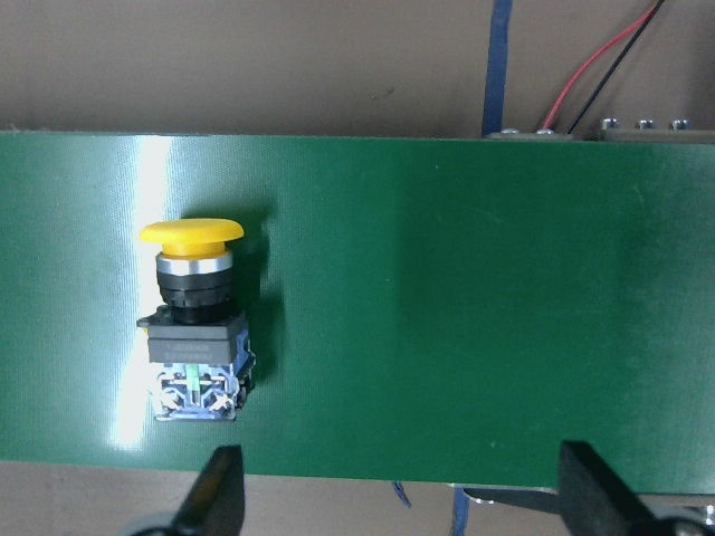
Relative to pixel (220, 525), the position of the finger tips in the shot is higher.
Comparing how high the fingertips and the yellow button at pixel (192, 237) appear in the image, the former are lower.
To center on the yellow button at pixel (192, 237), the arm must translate left.
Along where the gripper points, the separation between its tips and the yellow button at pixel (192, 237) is 4.0 cm.
